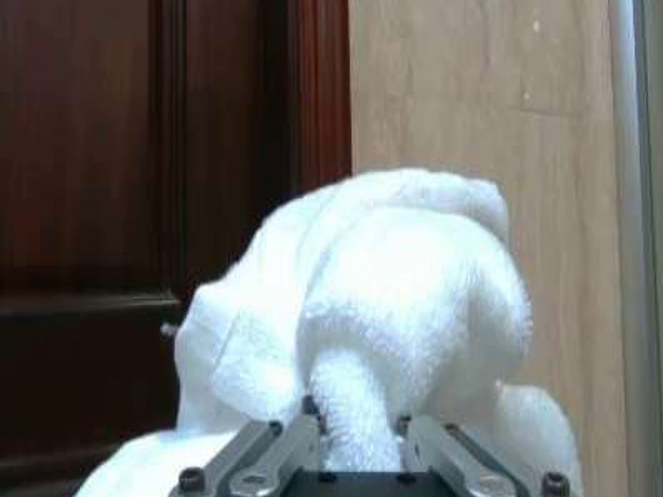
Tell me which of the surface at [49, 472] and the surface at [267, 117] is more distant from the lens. the surface at [267, 117]
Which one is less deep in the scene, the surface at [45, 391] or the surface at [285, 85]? the surface at [45, 391]
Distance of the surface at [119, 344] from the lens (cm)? 69.6 cm
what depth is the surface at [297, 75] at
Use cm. 75.1 cm
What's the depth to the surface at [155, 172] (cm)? 71.9 cm
